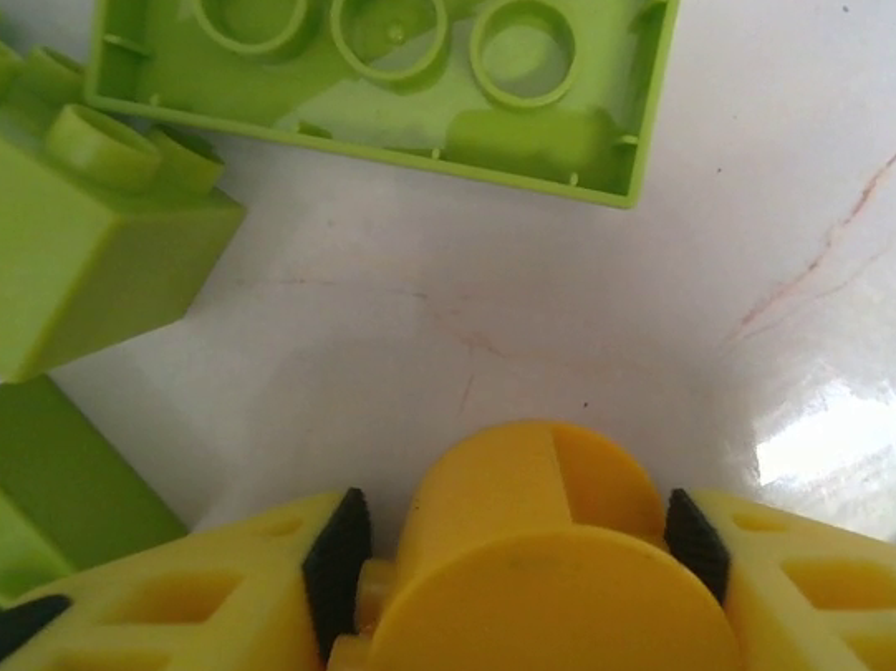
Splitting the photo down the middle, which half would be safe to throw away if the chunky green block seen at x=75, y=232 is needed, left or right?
right
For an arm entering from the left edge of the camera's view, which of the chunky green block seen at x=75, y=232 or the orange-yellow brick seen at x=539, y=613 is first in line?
the chunky green block
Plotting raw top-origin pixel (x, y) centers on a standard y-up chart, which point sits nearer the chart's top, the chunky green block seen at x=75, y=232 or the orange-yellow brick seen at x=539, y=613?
the orange-yellow brick
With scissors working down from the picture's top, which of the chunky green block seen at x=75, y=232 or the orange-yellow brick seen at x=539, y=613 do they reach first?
the chunky green block
